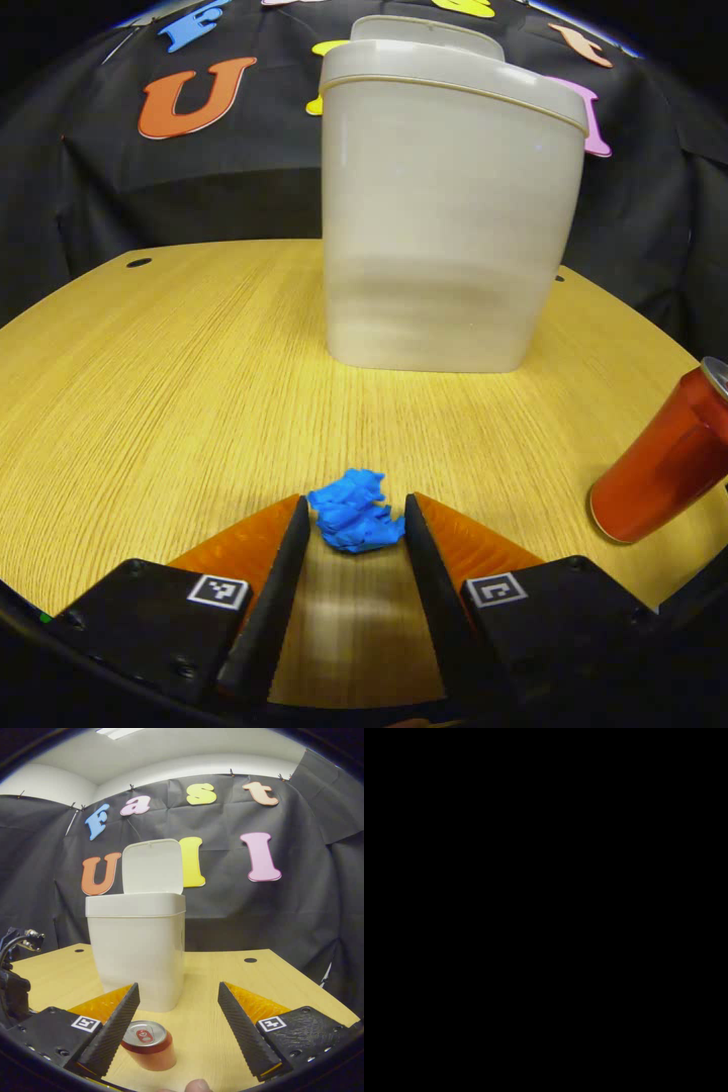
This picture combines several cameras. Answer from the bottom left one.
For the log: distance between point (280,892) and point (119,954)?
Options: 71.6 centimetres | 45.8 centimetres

71.6 centimetres

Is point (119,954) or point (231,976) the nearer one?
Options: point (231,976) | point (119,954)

point (119,954)

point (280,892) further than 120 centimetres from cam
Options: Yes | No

No

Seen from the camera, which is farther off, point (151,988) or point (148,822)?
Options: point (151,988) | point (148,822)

point (148,822)

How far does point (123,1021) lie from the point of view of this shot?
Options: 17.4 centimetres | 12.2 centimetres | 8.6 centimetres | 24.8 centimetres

8.6 centimetres

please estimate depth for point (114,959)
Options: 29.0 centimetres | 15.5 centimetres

29.0 centimetres

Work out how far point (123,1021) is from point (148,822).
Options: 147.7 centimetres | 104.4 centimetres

104.4 centimetres

